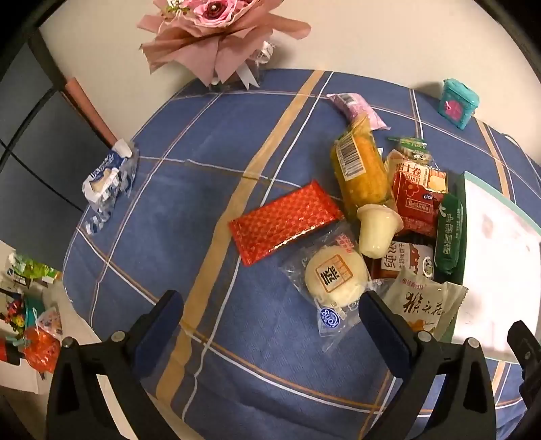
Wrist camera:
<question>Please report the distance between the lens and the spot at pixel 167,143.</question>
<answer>36.5 centimetres</answer>
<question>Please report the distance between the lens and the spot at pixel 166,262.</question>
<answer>24.9 centimetres</answer>
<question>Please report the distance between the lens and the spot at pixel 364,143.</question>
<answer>17.8 centimetres</answer>
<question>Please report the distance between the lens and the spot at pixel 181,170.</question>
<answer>31.4 centimetres</answer>
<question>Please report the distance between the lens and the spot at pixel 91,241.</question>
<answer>30.5 centimetres</answer>
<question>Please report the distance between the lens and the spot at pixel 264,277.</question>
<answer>21.7 centimetres</answer>
